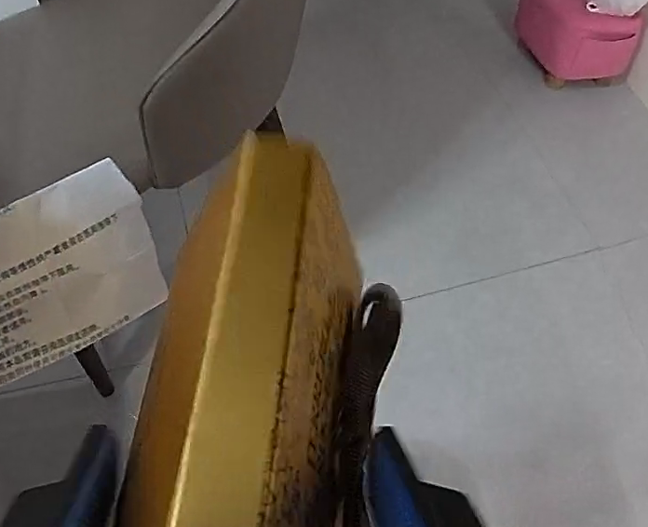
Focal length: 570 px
Q1. The paper at (37, 294) or the gold box at (251, 443): which one is nearer the camera?
A1. The gold box.

Q2. The point at (264, 478) or the point at (608, 11): which one is nearer the camera?
A2. The point at (264, 478).

Q3. The point at (176, 504) or the point at (391, 311): which one is nearer the camera?
A3. The point at (176, 504).

Q4. The point at (527, 417) or the point at (241, 336): which one is nearer the camera?
A4. The point at (241, 336).

Q5. If I'm looking through this camera, how far away is the point at (197, 484)?
A5. 3.1 in.

Q6. How far apart, point to point, are the gold box at (251, 443) and the paper at (37, 294)?
A6. 3.2 in.

